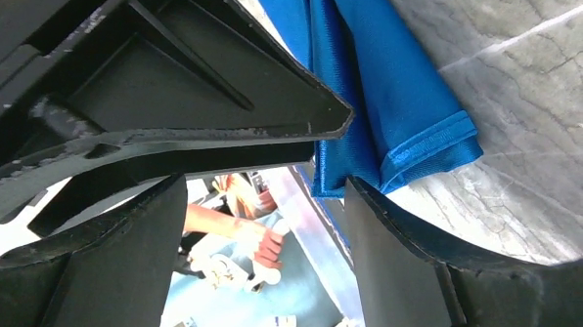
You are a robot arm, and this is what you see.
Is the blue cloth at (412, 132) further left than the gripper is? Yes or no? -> no
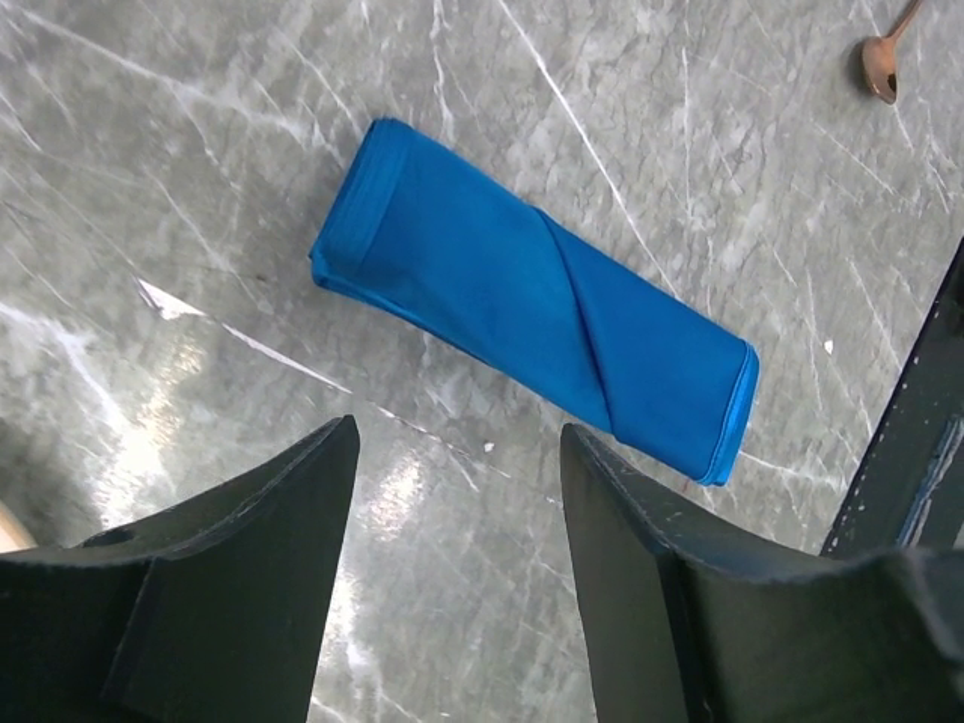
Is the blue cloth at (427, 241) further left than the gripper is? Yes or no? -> yes
